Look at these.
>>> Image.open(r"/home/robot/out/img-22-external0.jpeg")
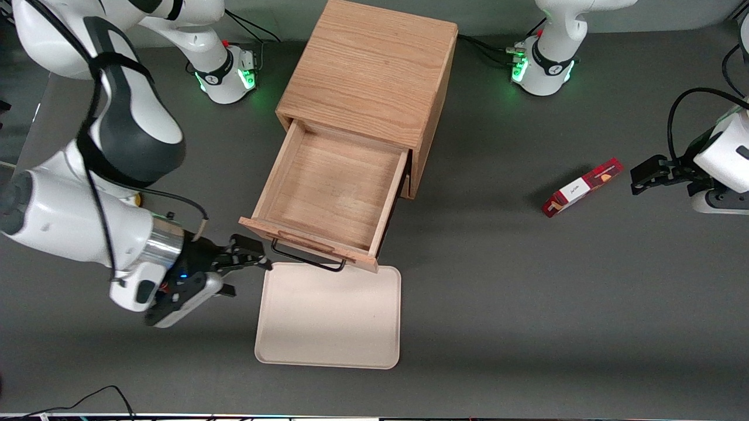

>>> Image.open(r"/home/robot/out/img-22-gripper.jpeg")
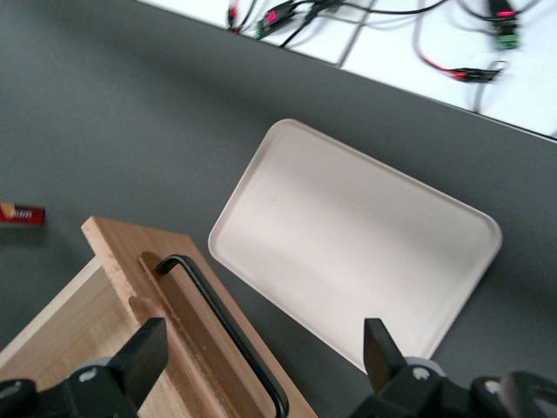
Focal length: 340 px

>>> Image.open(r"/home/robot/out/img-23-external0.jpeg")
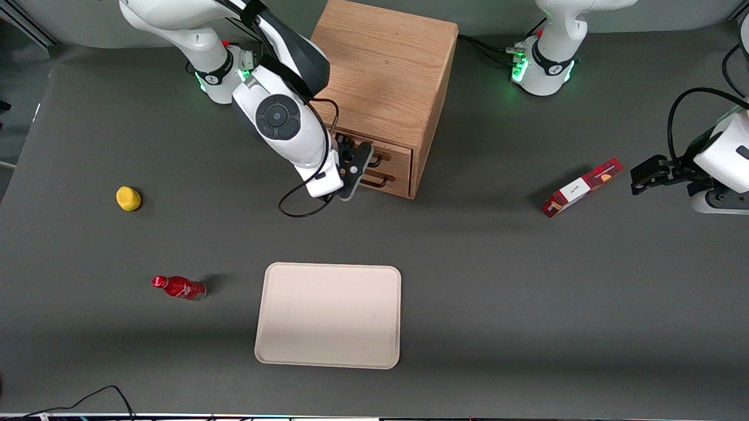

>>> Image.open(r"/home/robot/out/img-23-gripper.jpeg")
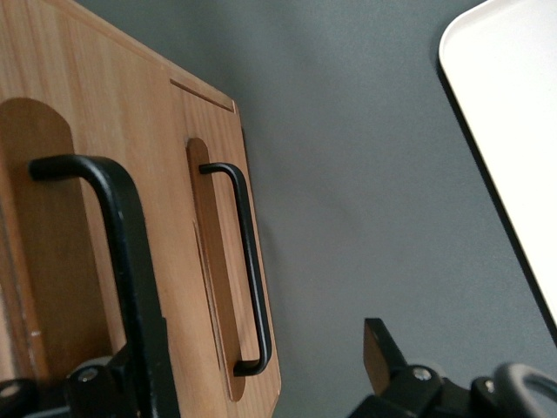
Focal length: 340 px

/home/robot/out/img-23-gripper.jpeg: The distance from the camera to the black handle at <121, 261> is 10.6 cm.
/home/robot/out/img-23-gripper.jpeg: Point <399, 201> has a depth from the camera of 34.8 cm.
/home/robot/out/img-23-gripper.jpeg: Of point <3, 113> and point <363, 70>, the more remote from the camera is point <363, 70>.
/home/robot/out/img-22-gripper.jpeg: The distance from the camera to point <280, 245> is 53.7 cm.
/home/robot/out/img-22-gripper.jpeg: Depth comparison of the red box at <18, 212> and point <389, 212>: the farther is the red box at <18, 212>.
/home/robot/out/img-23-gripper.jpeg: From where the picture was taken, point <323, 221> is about 36.8 cm away.
